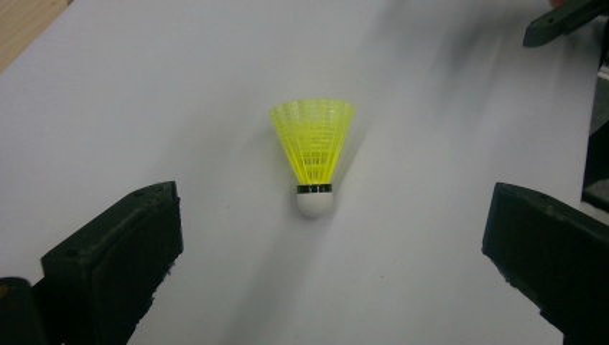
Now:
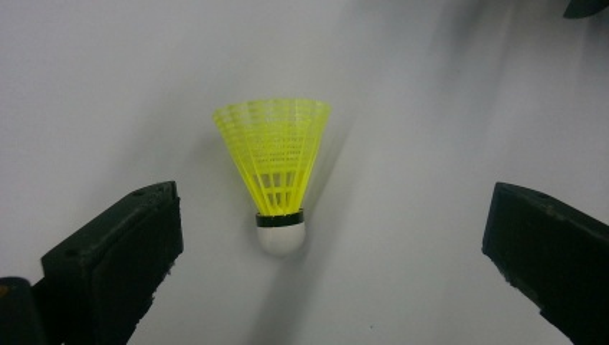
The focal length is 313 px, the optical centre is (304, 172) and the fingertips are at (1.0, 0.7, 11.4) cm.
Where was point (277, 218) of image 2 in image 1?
[313, 187]
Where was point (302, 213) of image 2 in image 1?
[331, 185]
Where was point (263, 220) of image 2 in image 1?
[302, 188]
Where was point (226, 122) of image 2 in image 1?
[280, 116]
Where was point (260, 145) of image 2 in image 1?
[304, 132]
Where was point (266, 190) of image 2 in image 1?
[306, 166]
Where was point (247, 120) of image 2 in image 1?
[296, 114]
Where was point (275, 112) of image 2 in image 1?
[316, 109]
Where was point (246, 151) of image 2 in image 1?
[294, 137]
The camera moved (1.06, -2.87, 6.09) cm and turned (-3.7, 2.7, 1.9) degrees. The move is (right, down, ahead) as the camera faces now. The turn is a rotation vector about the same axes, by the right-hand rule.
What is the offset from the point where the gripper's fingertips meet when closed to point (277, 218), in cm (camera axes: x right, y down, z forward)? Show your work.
Match in image 1: (313, 187)
Lens distortion: small
Corrected for the turn = (313, 187) rotated by (3.7, -2.7, -1.9) degrees = (298, 167)
Disparity in y = 167 - 218 = -51 px
Pixels from centre = 167 - 172 = -5 px
Depth = (focal length * move down - pixels from centre * move ahead) / disparity = (313 * (-2.87) - (-5) * 6.09) / (-51) = (-898.31 - (-30.45)) / (-51) = -867.86 / (-51) = 17.0 cm
Right of the camera = (x - centre x) * depth / focal length = (277 - 304) * 17.0 / 313 = -1.5 cm
Down from the camera = (y - centre y) * depth / focal length = (218 - 172) * 17.0 / 313 = 2.5 cm
Offset = (right, down, depth) - fingertips = (-1.5, 2.5, 17.0) - (1.0, 0.7, 11.4) = (-2.5, 1.8, 5.6) cm
Would the fingertips close on that exact spot? no
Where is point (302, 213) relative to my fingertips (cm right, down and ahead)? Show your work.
Match in image 1: (331, 185)
Lens distortion: small
Corrected for the turn = (331, 185) rotated by (3.7, -2.7, -1.9) degrees = (316, 164)
Disparity in y = 164 - 213 = -49 px
Pixels from centre = 164 - 172 = -8 px
Depth = (focal length * move down - pixels from centre * move ahead) / disparity = (313 * (-2.87) - (-8) * 6.09) / (-49) = (-898.31 - (-48.72)) / (-49) = -849.59 / (-49) = 17.3 cm
Right of the camera = (x - centre x) * depth / focal length = (302 - 304) * 17.3 / 313 = -0.1 cm
Down from the camera = (y - centre y) * depth / focal length = (213 - 172) * 17.3 / 313 = 2.3 cm
Offset = (right, down, depth) - fingertips = (-0.1, 2.3, 17.3) - (1.0, 0.7, 11.4) = (-1.1, 1.6, 5.9) cm
Would the fingertips close on that exact spot? no
